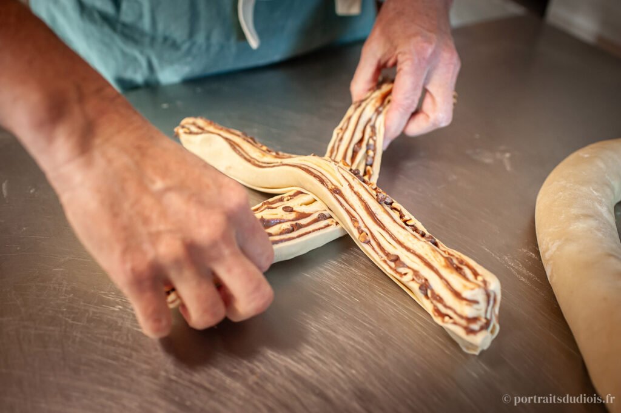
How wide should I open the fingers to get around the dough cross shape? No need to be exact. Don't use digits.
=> One hundred eighty-seven millimetres
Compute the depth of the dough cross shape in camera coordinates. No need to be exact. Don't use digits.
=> Four hundred forty millimetres
